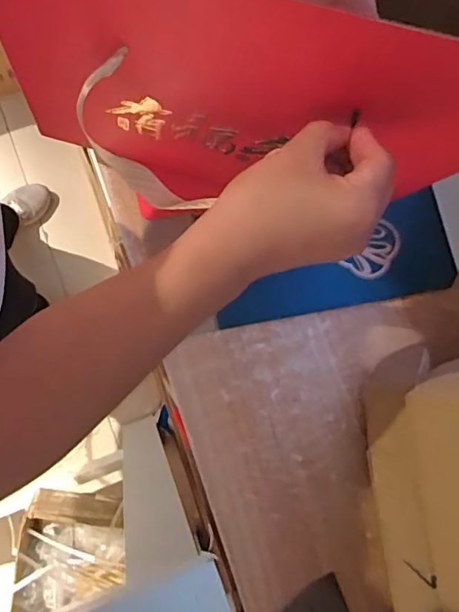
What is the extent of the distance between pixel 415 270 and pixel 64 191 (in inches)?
39.79

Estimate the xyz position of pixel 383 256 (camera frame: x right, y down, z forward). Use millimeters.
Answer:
(147, -61, 548)

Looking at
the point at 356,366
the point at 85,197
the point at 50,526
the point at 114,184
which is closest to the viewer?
the point at 114,184

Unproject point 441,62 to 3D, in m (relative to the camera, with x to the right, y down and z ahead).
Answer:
(0.100, -0.123, 0.252)

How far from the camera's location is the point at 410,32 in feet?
0.77

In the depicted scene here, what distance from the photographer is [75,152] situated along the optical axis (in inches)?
51.12

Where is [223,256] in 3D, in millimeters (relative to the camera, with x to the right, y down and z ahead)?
(-7, -31, 272)

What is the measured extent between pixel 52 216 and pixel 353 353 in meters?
1.00

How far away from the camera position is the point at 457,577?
447 mm

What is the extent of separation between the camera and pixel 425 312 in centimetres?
55.9

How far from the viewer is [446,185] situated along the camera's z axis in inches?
21.87

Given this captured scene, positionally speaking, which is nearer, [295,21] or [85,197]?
[295,21]

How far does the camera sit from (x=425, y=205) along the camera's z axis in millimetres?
556

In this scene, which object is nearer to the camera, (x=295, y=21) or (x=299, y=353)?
(x=295, y=21)

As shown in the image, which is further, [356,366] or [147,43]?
[356,366]

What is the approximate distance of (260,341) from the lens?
1.724ft

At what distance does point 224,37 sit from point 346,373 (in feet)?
1.21

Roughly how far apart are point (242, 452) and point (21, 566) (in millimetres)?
636

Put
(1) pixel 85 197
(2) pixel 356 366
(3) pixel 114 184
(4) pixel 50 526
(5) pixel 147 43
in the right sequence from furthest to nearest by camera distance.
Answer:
(1) pixel 85 197 > (4) pixel 50 526 > (2) pixel 356 366 > (3) pixel 114 184 > (5) pixel 147 43

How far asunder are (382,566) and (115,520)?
54.4 centimetres

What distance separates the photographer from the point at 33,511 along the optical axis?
0.90 m

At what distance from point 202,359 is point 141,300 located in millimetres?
242

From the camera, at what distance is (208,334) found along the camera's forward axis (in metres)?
0.52
